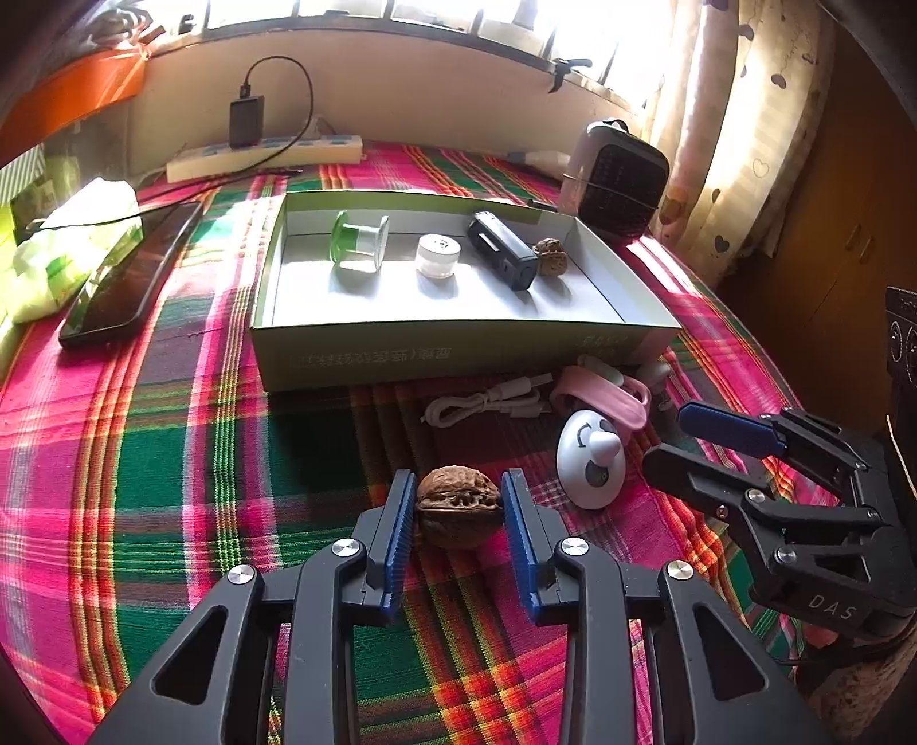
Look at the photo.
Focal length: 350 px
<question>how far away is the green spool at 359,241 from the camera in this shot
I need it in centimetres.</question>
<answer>18.7 centimetres.</answer>
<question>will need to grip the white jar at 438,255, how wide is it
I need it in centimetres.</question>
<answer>2.7 centimetres.</answer>
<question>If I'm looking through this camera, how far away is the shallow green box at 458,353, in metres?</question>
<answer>0.151 metres.</answer>
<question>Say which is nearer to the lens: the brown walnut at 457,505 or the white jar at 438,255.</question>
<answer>The brown walnut.</answer>
